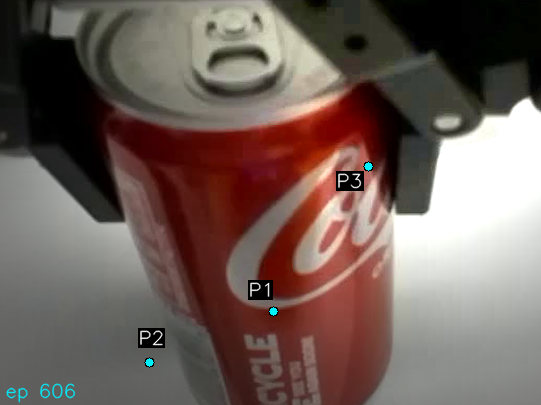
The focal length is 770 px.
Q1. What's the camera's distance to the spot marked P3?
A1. 13.4 centimetres

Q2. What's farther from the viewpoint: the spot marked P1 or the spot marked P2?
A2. the spot marked P2

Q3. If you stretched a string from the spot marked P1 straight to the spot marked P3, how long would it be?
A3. 3.5 centimetres

